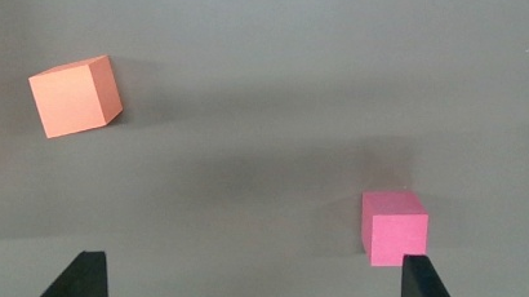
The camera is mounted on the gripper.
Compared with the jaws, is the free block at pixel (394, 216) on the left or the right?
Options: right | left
right
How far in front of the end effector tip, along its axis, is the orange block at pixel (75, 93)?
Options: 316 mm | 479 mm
316 mm
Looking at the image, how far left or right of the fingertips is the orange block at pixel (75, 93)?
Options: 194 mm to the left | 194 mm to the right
194 mm to the left
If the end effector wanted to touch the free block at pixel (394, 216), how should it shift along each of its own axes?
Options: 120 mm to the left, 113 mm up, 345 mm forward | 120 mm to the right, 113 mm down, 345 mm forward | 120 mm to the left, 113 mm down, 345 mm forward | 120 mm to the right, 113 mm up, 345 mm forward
120 mm to the right, 113 mm down, 345 mm forward
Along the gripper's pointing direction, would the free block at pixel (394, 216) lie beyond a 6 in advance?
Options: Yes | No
Yes
